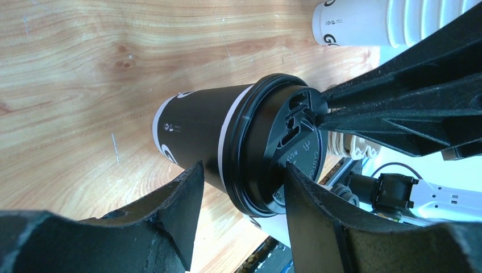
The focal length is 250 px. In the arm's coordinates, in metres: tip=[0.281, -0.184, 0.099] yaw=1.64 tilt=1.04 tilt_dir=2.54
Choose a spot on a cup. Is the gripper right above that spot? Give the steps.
Cup: pixel (241, 127)
Going straight down, the gripper lands at: (243, 167)
Error right in the image ~ -0.016 m
Error up in the image ~ 0.026 m
Image right, in the arm's axes = (cos(yaw), sin(yaw)) = (cos(1.64), sin(1.64)) = (-0.069, 0.998)
Image up, in the arm's axes = (-sin(yaw), cos(yaw)) = (-0.998, -0.069)
Move = error right * image right + error up * image up = -0.016 * (-0.069, 0.998) + 0.026 * (-0.998, -0.069) = (-0.025, -0.018) m
Target = tip + move = (0.281, -0.184) + (-0.025, -0.018) = (0.256, -0.202) m
Length of the move = sqrt((-0.025)**2 + (-0.018)**2) = 0.031 m
Lined up (within 0.02 m)? 0.031 >= 0.02, so no
